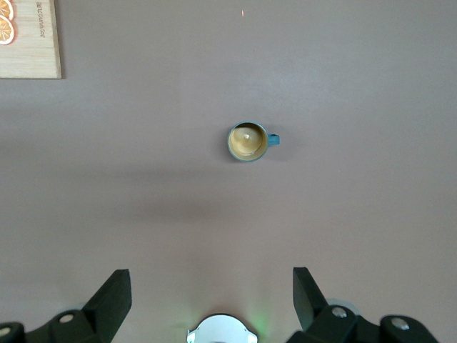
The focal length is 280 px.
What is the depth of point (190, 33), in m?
0.599
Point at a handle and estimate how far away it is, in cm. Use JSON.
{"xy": [273, 138], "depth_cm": 61.4}
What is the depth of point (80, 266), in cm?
72.1
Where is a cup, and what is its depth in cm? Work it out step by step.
Pixel: (250, 141)
Opposite edges: (231, 154), (265, 128)
Span in the image = sqrt((265 - 231)^2 + (154 - 128)^2) = 43 px
Physical span ≈ 9.2 cm
Distance = focal length * physical span / span in the image = 280 * 9.2 / 43 = 59.9 cm
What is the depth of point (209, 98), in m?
0.624
